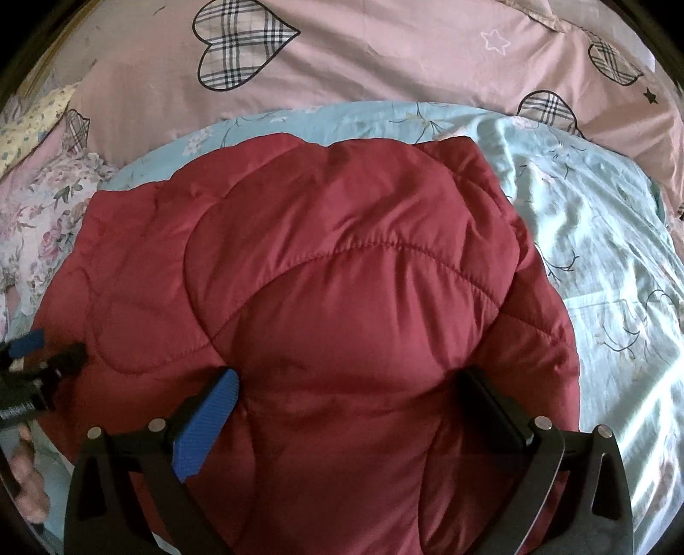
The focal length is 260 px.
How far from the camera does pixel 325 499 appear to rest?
0.247 ft

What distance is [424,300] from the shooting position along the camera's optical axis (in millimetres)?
102

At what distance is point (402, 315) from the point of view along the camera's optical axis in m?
0.10

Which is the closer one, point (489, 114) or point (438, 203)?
point (438, 203)

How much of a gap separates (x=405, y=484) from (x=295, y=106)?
497 mm

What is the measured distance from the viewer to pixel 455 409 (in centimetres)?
9.4

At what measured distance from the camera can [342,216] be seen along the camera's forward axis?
0.381 feet

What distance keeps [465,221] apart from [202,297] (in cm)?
12.9

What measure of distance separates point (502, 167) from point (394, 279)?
0.28 m

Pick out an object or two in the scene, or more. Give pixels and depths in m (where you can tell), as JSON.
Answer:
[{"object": "red jacket", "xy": [351, 299], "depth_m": 0.100}, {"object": "pale blue flowered sheet", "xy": [599, 239]}]

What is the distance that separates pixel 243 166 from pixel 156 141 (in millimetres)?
474

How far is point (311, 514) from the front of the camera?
0.07 metres

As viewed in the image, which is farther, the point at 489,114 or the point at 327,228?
the point at 489,114

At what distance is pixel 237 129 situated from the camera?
35.8 cm

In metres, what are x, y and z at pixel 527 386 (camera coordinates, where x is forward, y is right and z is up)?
(0.086, 0.076, -0.040)

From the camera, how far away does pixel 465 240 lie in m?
0.11

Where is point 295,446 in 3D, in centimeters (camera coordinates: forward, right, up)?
(8.7, -1.9, -6.0)
